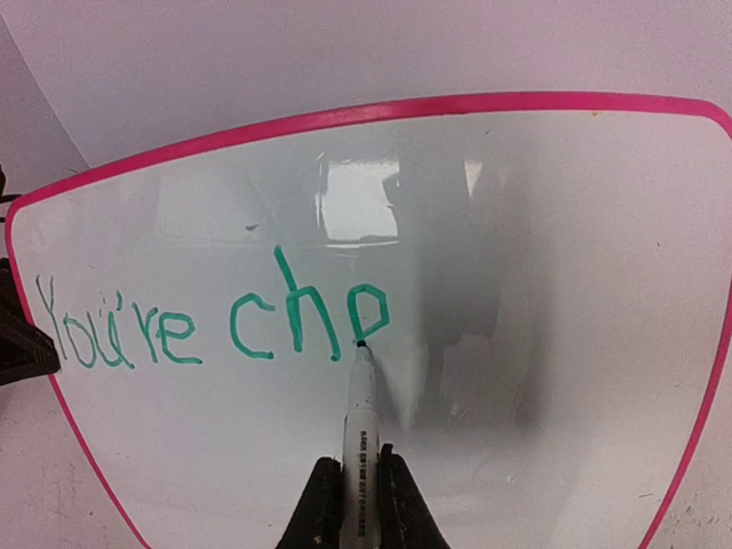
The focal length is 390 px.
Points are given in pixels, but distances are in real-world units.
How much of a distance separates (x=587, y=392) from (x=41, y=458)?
533mm

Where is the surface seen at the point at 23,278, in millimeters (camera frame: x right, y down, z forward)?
(-185, 1, 164)

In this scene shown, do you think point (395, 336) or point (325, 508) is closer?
point (325, 508)

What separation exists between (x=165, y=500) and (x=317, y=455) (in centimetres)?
12.2

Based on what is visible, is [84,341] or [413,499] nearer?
[413,499]

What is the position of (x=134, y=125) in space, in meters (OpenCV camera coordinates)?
(-0.406, -0.273, 0.601)

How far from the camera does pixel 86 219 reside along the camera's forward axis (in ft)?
0.475

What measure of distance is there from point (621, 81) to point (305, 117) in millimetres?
468

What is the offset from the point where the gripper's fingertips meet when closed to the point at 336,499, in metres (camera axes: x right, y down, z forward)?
(-0.007, -0.002, -0.016)

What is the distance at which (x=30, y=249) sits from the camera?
157mm

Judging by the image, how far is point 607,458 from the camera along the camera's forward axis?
5.38 inches

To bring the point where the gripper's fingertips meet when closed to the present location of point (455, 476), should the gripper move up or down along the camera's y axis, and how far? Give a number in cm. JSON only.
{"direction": "down", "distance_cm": 3.5}

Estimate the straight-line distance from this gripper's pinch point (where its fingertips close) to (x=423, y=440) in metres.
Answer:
0.062

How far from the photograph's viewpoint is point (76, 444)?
1.106 feet

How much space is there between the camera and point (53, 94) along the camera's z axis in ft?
1.827

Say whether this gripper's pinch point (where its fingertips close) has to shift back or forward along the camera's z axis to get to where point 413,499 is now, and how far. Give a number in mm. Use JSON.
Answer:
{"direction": "back", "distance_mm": 22}

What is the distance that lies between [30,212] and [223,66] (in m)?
0.430

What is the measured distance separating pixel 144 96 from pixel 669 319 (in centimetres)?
71.4

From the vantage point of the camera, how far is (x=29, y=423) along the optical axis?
364mm

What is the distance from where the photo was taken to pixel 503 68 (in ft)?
1.350

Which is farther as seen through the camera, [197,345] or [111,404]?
[111,404]

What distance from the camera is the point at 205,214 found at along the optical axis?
13.5 cm

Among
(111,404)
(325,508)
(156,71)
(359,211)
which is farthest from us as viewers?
(156,71)

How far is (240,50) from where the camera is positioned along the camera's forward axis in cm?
46.3

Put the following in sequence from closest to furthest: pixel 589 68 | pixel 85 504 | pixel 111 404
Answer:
pixel 111 404 → pixel 85 504 → pixel 589 68

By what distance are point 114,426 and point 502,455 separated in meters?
0.200

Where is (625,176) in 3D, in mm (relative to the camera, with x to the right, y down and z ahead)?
(87, -32, 105)
